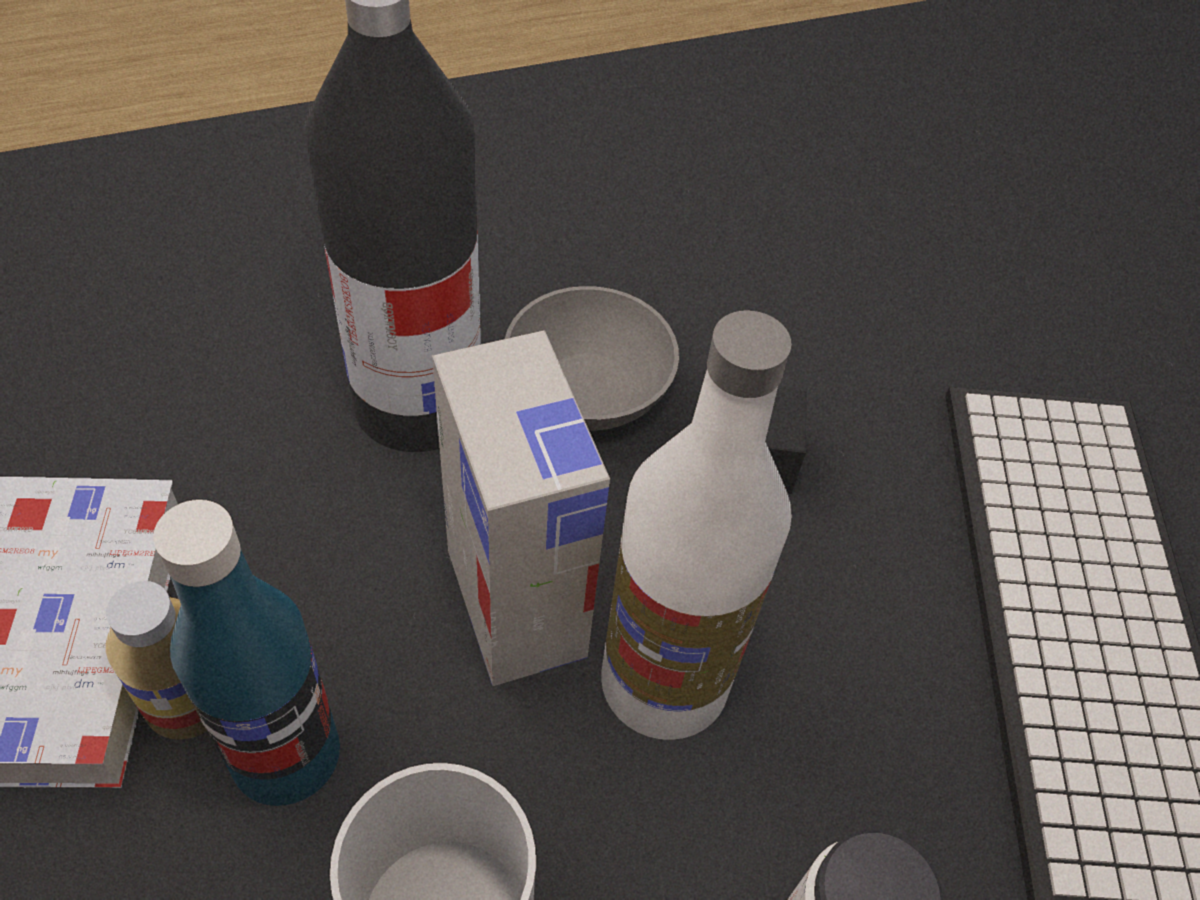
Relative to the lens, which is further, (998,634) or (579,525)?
(998,634)

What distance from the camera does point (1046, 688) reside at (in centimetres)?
67.6

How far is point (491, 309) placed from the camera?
2.771ft

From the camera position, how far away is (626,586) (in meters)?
0.56

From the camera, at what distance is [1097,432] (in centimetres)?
79.0

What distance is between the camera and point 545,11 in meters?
2.20

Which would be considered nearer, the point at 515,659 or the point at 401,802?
the point at 401,802

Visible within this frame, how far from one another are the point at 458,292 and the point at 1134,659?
0.46m

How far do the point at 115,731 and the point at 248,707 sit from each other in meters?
0.14

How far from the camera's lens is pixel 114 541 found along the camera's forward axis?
0.67 meters

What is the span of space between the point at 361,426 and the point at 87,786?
0.900 feet

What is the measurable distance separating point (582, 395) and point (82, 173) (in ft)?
1.46

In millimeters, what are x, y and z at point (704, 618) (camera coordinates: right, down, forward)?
(49, 79, 538)

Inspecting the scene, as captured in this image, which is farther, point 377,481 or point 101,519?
point 377,481

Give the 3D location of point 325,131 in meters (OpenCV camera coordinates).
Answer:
(-0.138, -0.160, 0.577)

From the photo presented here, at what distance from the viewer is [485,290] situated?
85.6 centimetres

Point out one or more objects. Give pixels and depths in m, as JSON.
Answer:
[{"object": "keyboard", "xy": [1083, 644], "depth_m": 0.692}, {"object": "bottle", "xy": [395, 219], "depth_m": 0.598}]

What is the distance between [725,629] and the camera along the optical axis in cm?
55.2
